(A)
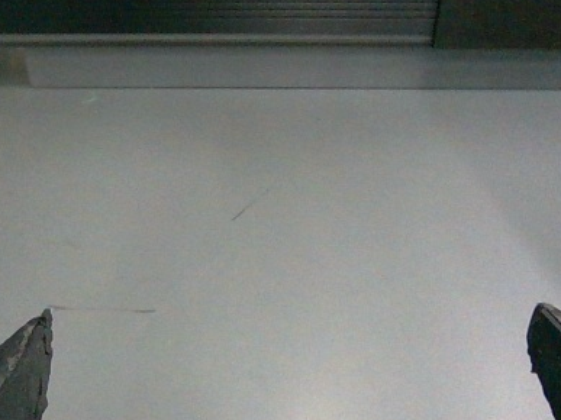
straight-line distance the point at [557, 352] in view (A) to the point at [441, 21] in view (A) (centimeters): 175.2
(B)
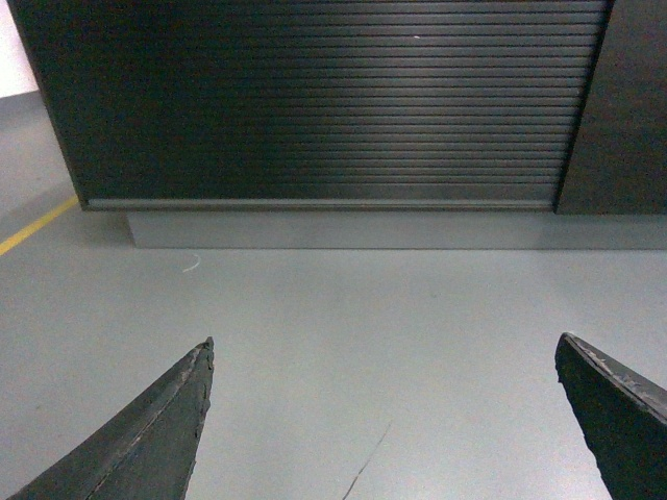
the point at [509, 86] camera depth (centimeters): 100.6
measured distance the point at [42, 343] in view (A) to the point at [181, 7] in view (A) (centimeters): 170.5
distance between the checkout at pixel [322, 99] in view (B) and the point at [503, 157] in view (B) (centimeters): 49.2
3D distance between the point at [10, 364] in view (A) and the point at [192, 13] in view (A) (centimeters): 171.3
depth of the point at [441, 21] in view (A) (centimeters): 169.8
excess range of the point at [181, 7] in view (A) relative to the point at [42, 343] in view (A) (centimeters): 157.2
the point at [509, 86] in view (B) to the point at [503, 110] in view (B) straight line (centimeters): 5.6
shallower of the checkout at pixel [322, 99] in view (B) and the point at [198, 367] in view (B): point at [198, 367] in view (B)
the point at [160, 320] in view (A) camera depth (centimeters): 93.7
